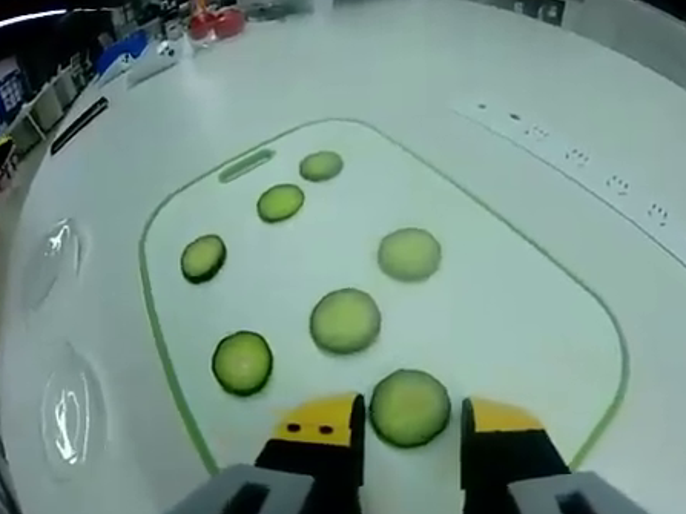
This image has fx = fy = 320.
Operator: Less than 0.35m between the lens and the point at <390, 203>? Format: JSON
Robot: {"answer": true}
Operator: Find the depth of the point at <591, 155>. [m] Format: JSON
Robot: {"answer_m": 0.205}
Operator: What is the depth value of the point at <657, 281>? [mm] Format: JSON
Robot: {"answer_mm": 129}
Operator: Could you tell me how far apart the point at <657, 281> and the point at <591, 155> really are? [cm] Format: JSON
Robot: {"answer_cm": 13.1}
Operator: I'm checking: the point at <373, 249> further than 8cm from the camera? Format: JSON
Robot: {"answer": true}
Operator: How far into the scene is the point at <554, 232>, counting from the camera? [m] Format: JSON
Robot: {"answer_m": 0.166}
